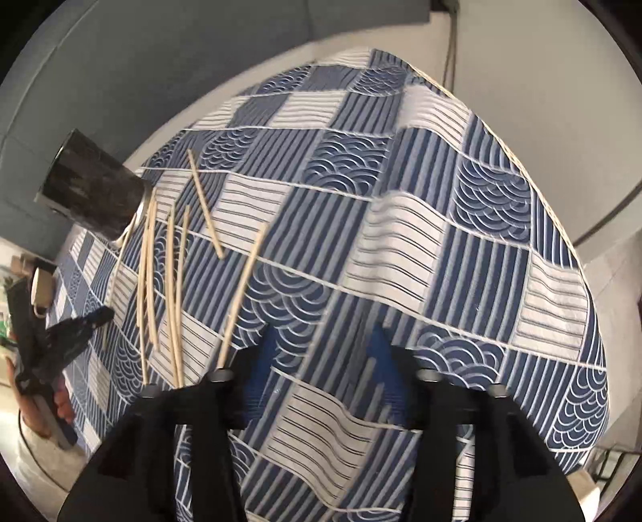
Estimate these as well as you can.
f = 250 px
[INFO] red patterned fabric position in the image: no red patterned fabric in view
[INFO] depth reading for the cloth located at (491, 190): 0.162m
